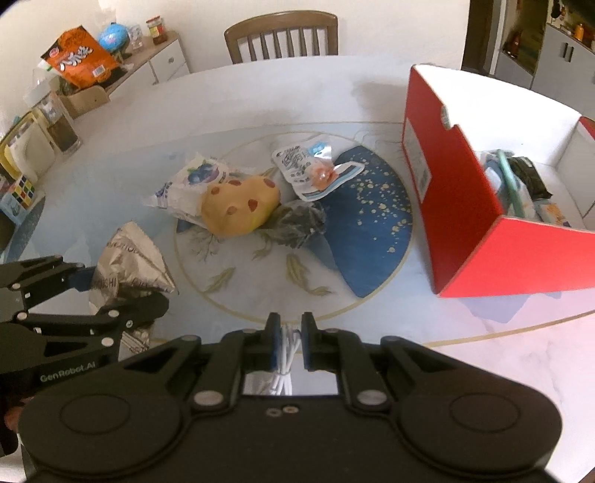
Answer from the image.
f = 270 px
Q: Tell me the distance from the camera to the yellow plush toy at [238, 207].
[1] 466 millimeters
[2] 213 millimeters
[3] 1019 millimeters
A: [2]
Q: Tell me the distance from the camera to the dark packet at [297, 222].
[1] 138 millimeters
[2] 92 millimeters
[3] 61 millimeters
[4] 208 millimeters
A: [4]
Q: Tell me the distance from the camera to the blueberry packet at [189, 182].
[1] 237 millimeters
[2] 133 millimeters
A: [1]
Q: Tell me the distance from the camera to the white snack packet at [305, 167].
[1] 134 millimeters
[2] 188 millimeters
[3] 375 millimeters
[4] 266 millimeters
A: [4]
